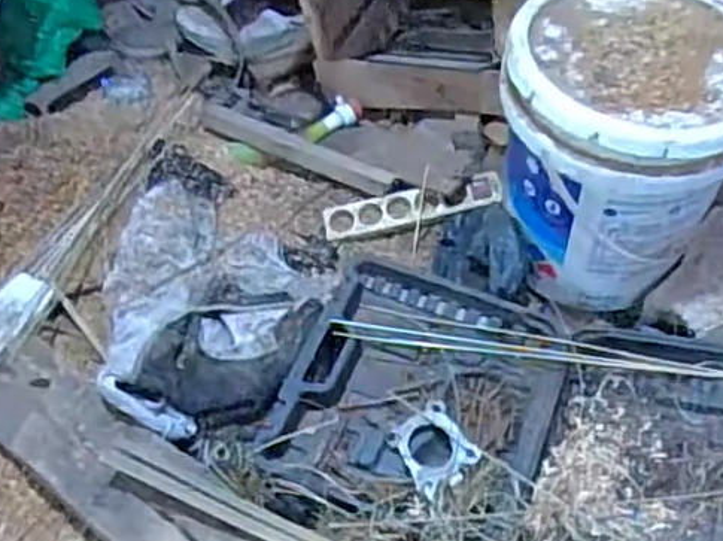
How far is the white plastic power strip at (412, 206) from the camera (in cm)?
125.5
